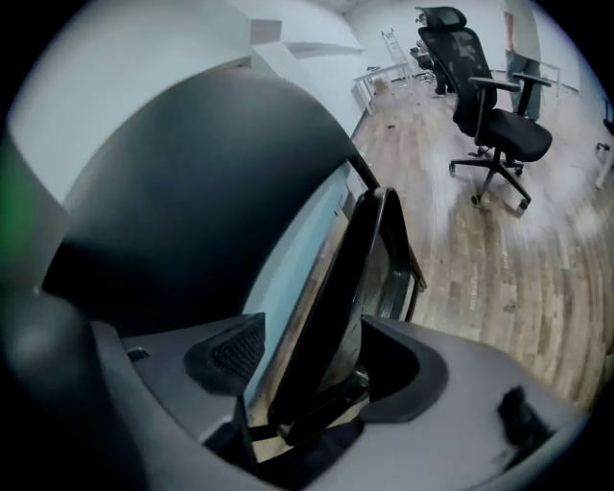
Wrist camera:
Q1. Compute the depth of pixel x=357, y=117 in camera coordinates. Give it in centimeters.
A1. 206.9 centimeters.

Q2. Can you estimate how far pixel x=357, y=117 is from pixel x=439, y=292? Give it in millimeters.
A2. 2963 millimeters.

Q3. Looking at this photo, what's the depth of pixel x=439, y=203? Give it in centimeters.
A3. 78.3 centimeters.

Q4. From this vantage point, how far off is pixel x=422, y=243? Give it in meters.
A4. 0.755 meters.

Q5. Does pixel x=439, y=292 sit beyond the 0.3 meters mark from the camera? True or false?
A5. True.

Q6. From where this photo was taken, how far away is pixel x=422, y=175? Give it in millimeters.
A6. 966 millimeters.

